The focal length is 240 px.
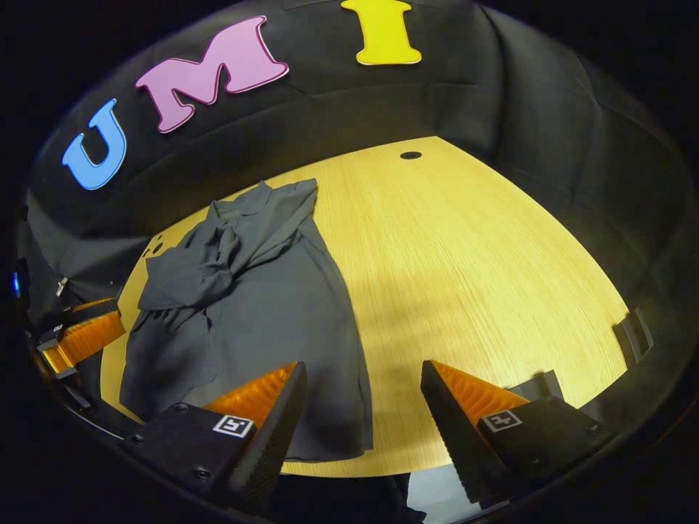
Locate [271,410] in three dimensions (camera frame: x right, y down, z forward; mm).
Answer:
(-36, 76, 82)

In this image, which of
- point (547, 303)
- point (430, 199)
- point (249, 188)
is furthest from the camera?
point (249, 188)

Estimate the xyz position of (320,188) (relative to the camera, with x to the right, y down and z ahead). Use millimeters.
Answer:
(-66, -192, 507)

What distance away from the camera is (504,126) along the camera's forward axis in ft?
1.460

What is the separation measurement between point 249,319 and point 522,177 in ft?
2.412

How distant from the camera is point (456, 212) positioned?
331 millimetres

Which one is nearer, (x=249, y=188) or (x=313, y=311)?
(x=313, y=311)

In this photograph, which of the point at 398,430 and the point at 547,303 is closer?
the point at 398,430

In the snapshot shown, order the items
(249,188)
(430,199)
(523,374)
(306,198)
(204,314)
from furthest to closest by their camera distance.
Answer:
(249,188) > (306,198) > (430,199) > (204,314) > (523,374)

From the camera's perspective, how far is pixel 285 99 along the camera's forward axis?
15.88 inches

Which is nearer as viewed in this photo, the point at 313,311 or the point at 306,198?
the point at 313,311

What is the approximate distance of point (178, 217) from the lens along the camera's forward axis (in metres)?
0.643

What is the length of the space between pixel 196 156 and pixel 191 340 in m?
0.522

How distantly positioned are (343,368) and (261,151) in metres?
0.607

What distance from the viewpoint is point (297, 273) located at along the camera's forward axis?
32.3cm

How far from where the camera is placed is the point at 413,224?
337 mm

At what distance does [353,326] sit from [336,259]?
123 mm

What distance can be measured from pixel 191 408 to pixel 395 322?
8.32 inches

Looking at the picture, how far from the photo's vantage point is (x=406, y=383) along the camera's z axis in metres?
0.187

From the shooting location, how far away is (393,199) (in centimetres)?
39.9

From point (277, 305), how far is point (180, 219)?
2.181ft

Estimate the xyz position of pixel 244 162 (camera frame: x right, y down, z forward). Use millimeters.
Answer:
(-294, -315, 548)

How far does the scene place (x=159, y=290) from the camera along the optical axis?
319 millimetres
